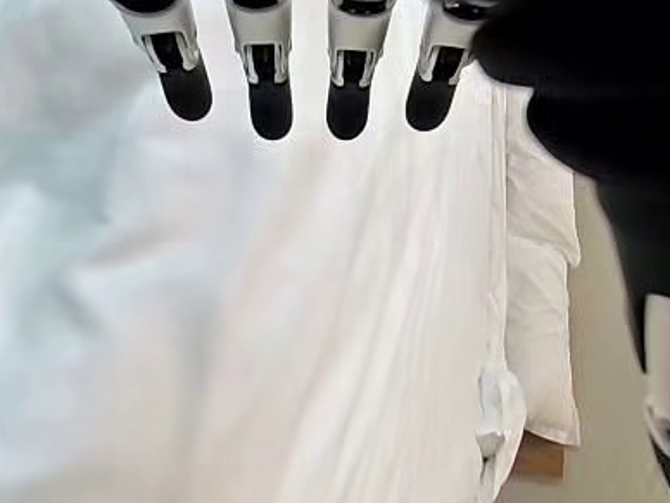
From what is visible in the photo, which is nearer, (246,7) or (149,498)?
(246,7)

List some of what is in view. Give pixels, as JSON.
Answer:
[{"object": "duvet", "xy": [214, 369]}]

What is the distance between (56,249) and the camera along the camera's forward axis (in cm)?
21.8

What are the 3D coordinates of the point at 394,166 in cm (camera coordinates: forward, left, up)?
(38.0, -4.2, 6.1)

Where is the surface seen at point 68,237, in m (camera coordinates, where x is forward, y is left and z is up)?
(0.218, 0.107, 0.006)

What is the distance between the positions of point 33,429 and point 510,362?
127.6cm

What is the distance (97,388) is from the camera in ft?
0.693

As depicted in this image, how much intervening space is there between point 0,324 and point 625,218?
21.4 cm

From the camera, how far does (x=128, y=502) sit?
220mm

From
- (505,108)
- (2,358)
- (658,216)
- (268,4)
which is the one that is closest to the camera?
(658,216)

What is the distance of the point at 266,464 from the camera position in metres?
0.248

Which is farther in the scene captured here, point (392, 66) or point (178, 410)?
point (392, 66)

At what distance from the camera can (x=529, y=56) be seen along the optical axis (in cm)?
7.1

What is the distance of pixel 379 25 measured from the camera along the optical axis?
0.132m

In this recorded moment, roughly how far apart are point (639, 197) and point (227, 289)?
7.17 inches

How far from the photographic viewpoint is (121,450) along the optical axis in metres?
0.215

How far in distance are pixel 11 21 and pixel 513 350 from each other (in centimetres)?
129.8

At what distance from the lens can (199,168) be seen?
235 millimetres
